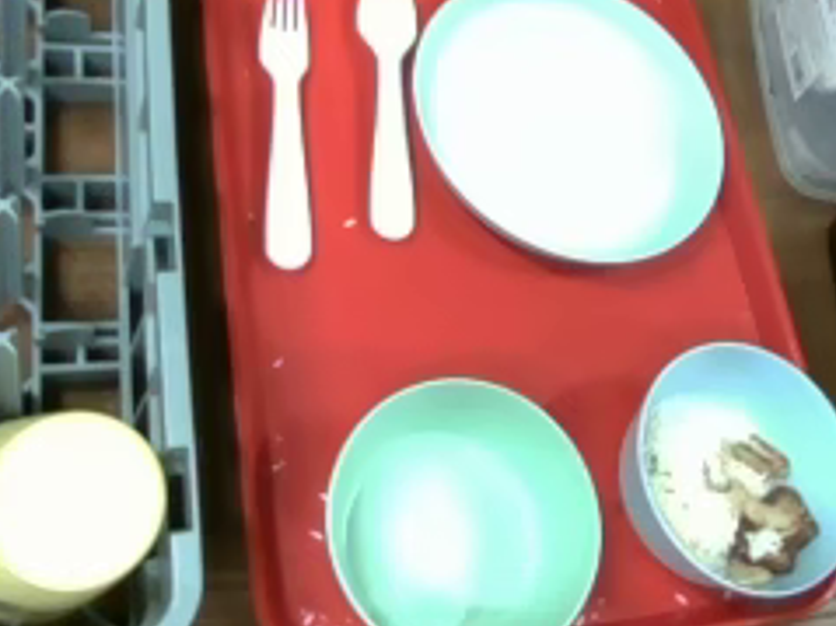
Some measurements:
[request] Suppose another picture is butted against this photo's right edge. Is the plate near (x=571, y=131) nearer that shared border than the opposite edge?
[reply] Yes.
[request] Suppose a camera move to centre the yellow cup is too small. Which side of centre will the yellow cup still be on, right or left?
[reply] Left.
